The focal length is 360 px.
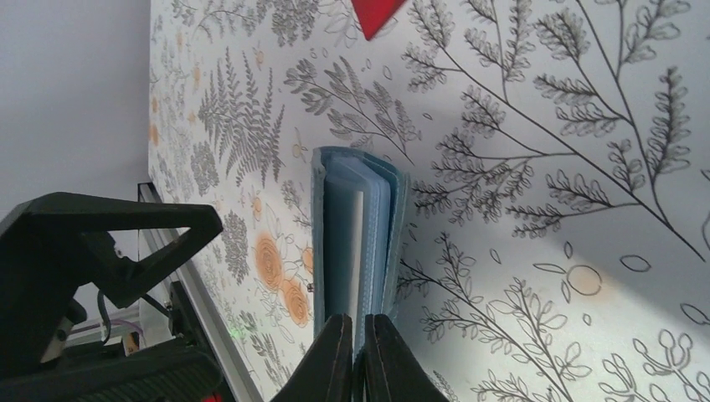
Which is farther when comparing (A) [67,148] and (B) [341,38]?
(A) [67,148]

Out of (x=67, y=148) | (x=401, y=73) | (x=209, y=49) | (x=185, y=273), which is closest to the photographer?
(x=401, y=73)

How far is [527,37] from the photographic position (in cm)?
10.9

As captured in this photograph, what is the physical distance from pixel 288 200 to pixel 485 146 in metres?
0.14

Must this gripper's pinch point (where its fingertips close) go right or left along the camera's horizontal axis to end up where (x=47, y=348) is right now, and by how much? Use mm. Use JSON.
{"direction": "left", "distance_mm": 135}

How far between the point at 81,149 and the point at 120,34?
0.543ft

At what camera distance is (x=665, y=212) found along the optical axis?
0.09 meters

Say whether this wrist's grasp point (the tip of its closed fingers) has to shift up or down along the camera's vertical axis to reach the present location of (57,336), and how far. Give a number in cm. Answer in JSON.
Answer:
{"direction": "down", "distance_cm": 2.6}

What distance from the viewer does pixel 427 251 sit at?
14.7cm

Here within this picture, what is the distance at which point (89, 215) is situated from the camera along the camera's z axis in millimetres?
161

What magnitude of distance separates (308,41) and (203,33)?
6.49 inches

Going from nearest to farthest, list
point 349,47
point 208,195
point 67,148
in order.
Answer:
point 349,47, point 208,195, point 67,148

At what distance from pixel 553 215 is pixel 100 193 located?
615mm

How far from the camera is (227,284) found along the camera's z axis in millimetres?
326

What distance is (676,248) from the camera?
0.09m

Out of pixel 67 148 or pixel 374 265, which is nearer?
pixel 374 265

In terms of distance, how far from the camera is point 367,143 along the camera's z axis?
16.7 centimetres

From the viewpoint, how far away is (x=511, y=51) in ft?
0.37

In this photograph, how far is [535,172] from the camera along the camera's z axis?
4.39 inches

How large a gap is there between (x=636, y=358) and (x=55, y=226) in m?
0.22

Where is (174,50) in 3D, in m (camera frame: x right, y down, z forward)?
(-0.189, -0.160, 0.371)

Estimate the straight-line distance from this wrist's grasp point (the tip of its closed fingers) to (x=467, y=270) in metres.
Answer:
0.06

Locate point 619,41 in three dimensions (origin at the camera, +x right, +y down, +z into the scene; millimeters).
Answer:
(68, -42, 92)

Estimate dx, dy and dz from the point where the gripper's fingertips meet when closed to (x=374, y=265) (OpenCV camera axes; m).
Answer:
(0.004, -0.014, 0.022)

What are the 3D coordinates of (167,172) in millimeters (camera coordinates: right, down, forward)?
(-232, -38, 439)

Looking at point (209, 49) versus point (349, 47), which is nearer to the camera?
point (349, 47)

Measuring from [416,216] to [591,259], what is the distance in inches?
2.55
